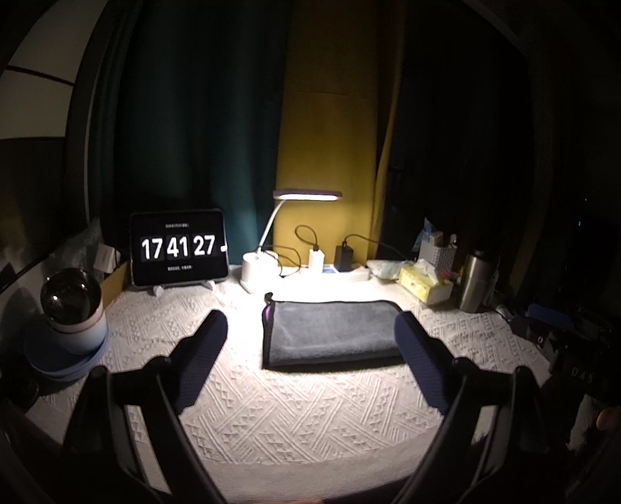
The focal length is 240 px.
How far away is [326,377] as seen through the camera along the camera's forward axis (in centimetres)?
33.2

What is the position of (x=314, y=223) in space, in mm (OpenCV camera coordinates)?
(15, -76, 647)

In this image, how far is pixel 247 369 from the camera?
1.080 feet

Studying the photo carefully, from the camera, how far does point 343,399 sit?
292mm

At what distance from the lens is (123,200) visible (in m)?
0.484

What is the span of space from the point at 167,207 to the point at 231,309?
325 millimetres

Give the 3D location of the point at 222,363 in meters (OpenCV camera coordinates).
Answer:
(-0.136, 0.179, 0.329)

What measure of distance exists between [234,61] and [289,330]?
628 mm

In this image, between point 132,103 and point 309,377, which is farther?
point 132,103

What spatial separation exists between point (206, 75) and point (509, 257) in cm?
150.6

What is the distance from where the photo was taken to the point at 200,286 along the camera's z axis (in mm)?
535

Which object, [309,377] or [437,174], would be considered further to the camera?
[437,174]

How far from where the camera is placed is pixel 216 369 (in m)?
0.315

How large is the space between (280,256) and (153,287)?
360mm

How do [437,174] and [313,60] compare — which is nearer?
[313,60]

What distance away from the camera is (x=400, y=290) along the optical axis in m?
0.627

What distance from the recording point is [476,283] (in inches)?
19.05

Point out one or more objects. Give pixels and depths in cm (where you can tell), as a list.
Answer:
- grey towel (333,334): 42.6 cm
- tablet clock (178,249): 51.6 cm
- round-topped jar (71,309)
- lit desk lamp (306,195): 42.5 cm
- white textured tablecloth (271,410): 26.3 cm
